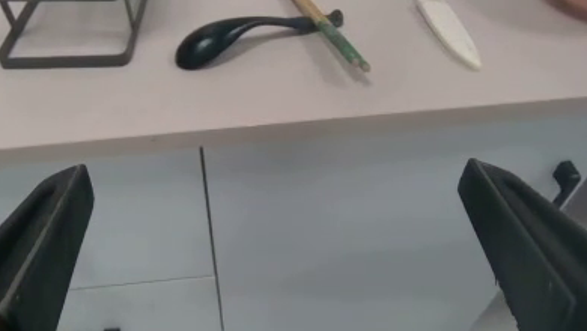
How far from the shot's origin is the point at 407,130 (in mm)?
422

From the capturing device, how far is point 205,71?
1.420 ft

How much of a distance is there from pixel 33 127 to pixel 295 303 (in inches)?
16.35

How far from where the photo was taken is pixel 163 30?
1.571 feet

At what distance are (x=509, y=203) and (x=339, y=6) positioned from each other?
452 millimetres

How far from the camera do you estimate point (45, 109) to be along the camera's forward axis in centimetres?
38.9

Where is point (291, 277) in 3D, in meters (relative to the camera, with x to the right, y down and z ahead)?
(-0.003, 0.139, 0.605)

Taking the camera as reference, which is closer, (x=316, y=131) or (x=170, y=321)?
(x=316, y=131)

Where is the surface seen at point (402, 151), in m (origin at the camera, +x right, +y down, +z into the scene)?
(0.098, -0.012, 0.461)

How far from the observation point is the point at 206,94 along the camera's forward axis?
0.41 metres

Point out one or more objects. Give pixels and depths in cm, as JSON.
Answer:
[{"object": "spoon", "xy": [231, 36], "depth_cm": 43.9}]

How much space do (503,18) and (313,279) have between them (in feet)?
1.16

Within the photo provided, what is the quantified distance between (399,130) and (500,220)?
1.027 ft

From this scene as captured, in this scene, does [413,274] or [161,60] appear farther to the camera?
[413,274]

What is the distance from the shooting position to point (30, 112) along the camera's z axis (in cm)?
38.5

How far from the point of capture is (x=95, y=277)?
53.3cm

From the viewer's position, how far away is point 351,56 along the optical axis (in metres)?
0.42
